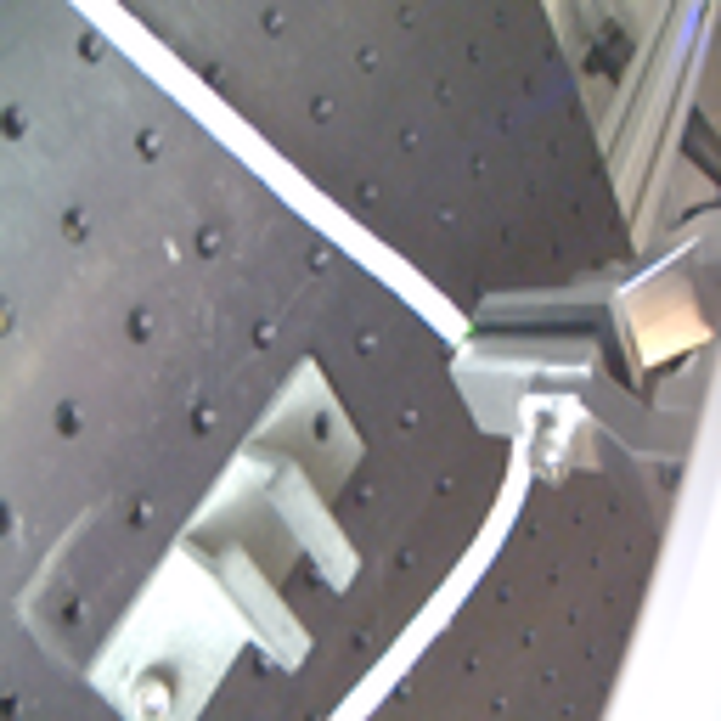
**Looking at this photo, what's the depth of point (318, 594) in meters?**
Roughly 0.172 metres.

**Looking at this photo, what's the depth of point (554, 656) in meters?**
Roughly 0.240 metres.

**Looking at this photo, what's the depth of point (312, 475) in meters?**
Roughly 0.169 metres.

